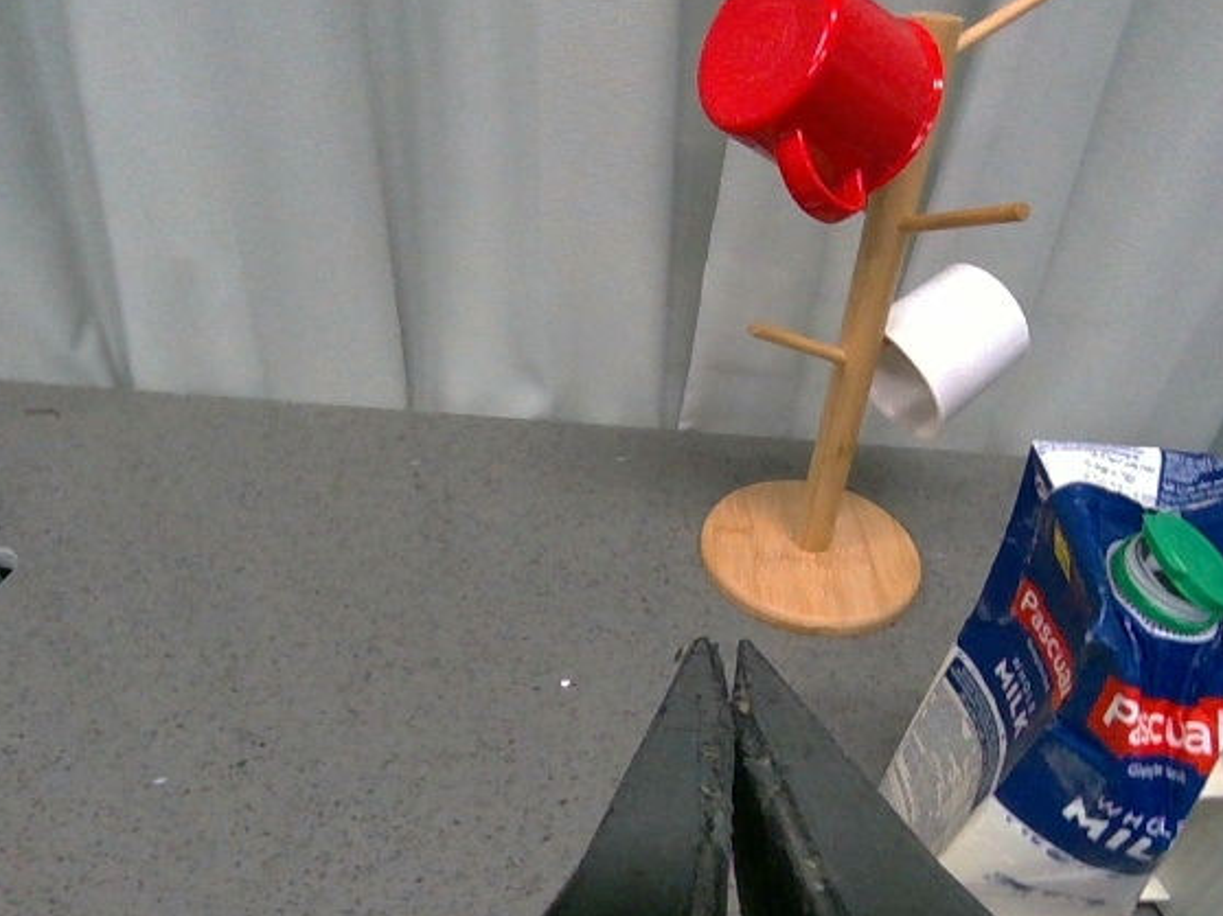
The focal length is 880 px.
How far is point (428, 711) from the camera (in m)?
0.419
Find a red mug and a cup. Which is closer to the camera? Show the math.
Red mug: pixel (823, 82), depth ≈ 30.9 cm
Cup: pixel (954, 334), depth ≈ 43.6 cm
Comparison: 30.9 < 43.6
Closer: red mug
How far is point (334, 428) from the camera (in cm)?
61.1
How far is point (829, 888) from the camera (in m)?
0.064
